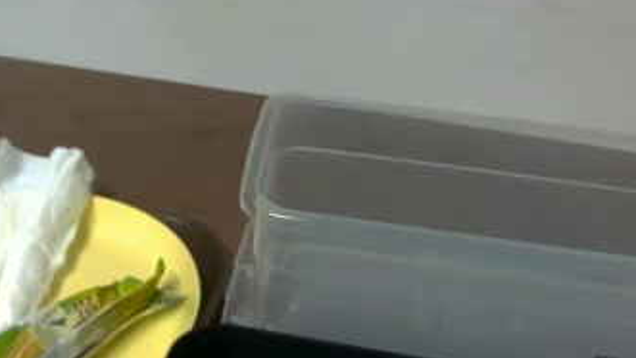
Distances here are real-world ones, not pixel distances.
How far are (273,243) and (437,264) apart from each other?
70 mm

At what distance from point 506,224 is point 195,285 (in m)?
0.197

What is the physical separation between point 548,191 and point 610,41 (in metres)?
0.257

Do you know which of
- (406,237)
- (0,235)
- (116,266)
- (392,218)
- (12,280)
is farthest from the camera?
(392,218)

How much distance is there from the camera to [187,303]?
0.327 metres

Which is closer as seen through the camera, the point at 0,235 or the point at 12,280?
the point at 12,280

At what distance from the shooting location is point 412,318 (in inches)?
11.65

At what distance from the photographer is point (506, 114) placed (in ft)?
2.021

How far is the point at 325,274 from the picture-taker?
0.906 feet

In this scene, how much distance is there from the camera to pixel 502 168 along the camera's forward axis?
386mm

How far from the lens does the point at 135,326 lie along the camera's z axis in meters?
0.318

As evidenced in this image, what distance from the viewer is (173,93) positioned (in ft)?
1.965

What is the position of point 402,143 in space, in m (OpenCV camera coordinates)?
(0.050, -0.021, 0.378)

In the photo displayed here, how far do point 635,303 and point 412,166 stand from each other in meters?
0.142

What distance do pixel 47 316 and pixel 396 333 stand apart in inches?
6.58

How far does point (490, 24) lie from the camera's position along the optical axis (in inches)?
22.70

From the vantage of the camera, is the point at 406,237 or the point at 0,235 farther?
the point at 0,235

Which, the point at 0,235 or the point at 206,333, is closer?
the point at 206,333

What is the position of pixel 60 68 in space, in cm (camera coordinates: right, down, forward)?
(-26.2, -11.2, 61.3)

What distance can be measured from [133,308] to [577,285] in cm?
20.7

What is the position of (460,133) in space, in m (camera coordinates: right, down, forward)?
(0.083, -0.027, 0.377)

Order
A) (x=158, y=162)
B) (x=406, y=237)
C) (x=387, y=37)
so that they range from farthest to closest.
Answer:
(x=387, y=37) > (x=158, y=162) > (x=406, y=237)

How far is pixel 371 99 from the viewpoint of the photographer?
0.620m
